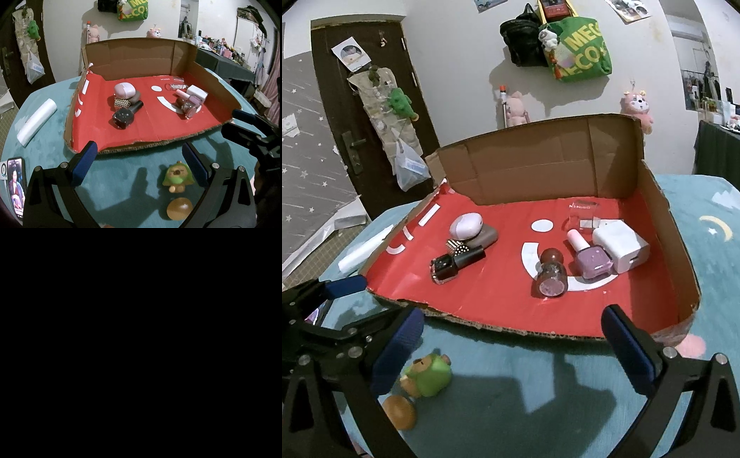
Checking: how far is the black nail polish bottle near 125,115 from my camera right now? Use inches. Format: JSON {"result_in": 8.1}
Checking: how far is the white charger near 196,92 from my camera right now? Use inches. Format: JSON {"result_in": 10.6}
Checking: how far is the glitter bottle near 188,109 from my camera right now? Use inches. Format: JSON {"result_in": 8.6}
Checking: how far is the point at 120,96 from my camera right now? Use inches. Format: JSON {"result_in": 8.9}
